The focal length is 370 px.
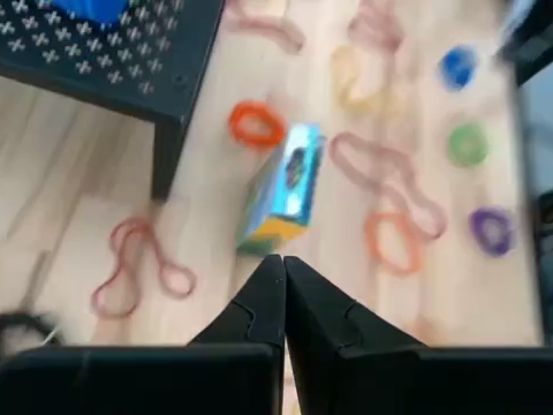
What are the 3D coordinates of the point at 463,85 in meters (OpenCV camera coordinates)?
(0.242, -0.158, 0.501)

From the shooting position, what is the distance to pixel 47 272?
0.863ft

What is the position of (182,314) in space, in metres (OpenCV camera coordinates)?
(-0.074, 0.084, 0.287)

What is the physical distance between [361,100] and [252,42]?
137 millimetres

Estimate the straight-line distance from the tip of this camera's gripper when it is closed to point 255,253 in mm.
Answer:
216

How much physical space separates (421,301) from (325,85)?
246mm

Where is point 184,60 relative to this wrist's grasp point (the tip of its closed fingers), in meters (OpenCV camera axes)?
(-0.053, -0.102, 0.094)

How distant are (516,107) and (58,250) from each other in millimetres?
575

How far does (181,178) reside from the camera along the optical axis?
0.325 metres

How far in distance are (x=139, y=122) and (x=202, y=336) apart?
12.01 inches

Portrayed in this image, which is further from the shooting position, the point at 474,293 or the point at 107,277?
the point at 474,293

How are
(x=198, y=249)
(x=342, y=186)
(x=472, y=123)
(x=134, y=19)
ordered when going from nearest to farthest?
(x=134, y=19) < (x=198, y=249) < (x=342, y=186) < (x=472, y=123)

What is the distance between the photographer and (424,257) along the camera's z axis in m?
0.386

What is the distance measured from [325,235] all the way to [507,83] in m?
0.383

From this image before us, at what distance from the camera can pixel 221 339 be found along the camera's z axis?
0.060 meters

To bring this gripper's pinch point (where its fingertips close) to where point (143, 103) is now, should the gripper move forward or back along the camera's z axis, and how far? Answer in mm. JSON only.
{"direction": "forward", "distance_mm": 77}

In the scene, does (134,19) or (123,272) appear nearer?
(134,19)

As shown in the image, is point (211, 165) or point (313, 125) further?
point (313, 125)

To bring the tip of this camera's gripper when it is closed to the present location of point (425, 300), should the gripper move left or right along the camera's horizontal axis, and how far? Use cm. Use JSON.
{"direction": "right", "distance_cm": 14.1}

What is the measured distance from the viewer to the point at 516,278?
0.419m

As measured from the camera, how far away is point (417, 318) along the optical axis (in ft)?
1.178

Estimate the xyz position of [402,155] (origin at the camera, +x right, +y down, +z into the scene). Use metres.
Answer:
(0.138, -0.058, 0.424)

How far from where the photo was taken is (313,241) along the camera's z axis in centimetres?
34.9

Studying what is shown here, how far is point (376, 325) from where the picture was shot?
0.217 ft

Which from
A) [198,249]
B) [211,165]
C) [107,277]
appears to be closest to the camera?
[107,277]

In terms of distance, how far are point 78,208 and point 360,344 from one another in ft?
0.934

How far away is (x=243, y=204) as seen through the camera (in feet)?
1.106
